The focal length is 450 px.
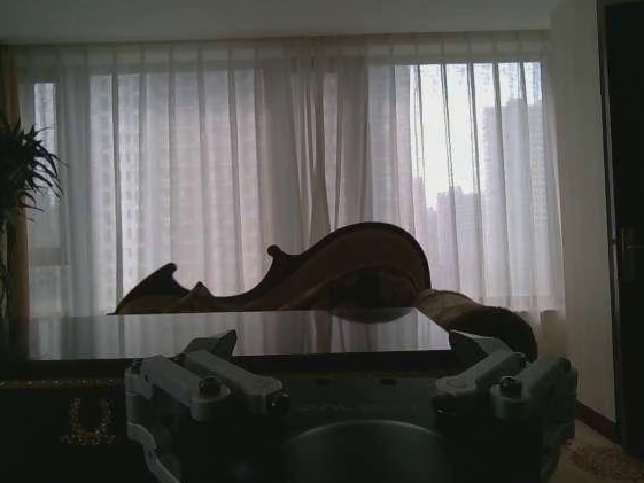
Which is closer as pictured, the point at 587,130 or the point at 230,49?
the point at 587,130

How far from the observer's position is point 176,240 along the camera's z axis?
2.939 m

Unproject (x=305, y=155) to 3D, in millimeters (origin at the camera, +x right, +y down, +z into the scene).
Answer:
(-107, -569, 2953)

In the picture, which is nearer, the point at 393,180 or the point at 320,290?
the point at 320,290

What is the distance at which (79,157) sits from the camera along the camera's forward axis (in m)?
2.944

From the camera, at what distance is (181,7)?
7.653ft

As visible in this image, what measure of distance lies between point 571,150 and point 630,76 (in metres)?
0.470

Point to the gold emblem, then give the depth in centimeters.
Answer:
[90,420], 65.6 centimeters

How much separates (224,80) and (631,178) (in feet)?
7.785

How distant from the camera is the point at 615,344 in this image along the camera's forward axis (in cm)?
200.2

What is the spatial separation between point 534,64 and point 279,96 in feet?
5.641

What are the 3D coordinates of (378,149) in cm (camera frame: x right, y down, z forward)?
(37.2, -61.0, 296.8)

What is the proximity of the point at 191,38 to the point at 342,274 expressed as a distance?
181.1cm

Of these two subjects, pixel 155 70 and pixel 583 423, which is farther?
pixel 155 70

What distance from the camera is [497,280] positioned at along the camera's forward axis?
2.919 m

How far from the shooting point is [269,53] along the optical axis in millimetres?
2950

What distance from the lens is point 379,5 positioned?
235.6cm

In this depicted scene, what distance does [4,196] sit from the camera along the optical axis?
2.252 metres
